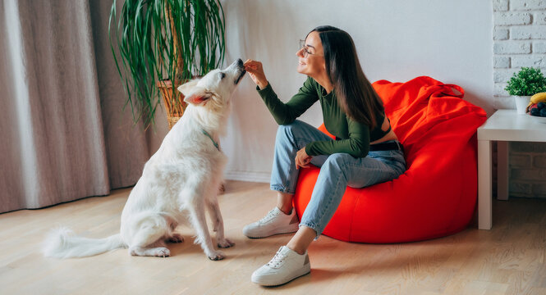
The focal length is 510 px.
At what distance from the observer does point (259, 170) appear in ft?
11.7

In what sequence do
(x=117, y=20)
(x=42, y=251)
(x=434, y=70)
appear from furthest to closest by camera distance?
(x=117, y=20) → (x=434, y=70) → (x=42, y=251)

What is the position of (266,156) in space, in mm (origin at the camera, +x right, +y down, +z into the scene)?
(-45, 65, 3520)

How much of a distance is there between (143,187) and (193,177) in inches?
10.0

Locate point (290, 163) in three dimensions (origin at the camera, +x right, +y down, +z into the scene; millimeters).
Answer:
(79, 73, 2320)

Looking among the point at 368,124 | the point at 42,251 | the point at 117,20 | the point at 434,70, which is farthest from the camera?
the point at 117,20

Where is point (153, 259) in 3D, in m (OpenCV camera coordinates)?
(-0.52, 0.49, 2.21)

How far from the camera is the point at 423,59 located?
2.91 meters

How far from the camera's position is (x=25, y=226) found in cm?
283

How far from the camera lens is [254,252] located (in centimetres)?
223

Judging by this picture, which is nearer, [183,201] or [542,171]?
[183,201]

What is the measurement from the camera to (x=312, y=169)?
7.65ft

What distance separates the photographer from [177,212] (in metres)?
2.21

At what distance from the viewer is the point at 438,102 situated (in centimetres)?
255

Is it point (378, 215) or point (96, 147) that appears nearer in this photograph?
point (378, 215)

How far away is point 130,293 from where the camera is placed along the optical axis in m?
1.89

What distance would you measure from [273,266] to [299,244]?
0.42ft

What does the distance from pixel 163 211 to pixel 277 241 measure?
0.54m

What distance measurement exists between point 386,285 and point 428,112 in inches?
41.9

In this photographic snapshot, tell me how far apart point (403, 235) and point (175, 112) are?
178cm

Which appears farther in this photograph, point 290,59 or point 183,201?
point 290,59

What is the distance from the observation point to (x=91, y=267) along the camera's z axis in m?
2.18

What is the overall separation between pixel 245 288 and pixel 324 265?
343mm
